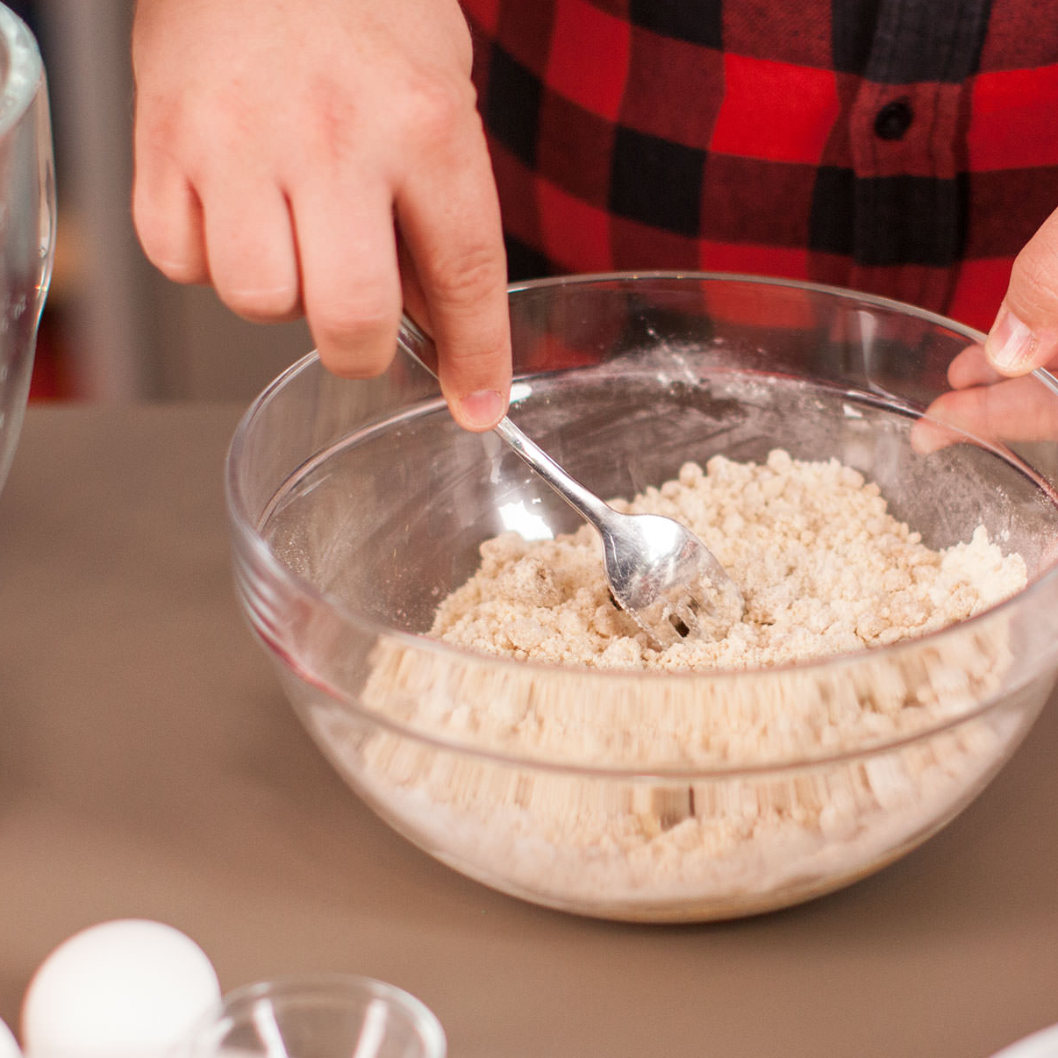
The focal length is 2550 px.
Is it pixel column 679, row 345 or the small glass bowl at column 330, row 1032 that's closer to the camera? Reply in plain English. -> Looking at pixel column 679, row 345 and the small glass bowl at column 330, row 1032, what sits nearer the lens is the small glass bowl at column 330, row 1032.
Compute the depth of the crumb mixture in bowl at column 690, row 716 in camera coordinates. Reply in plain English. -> The distance from the camera to the crumb mixture in bowl at column 690, row 716 is 25.2 inches.
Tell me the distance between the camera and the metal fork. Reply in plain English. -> The range from the camera to the metal fork is 31.5 inches.
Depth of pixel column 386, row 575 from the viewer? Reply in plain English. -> From the lens, pixel column 386, row 575 is about 32.5 inches away.
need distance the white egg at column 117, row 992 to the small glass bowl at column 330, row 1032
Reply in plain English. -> The actual distance between the white egg at column 117, row 992 and the small glass bowl at column 330, row 1032 is close to 2.2 inches.
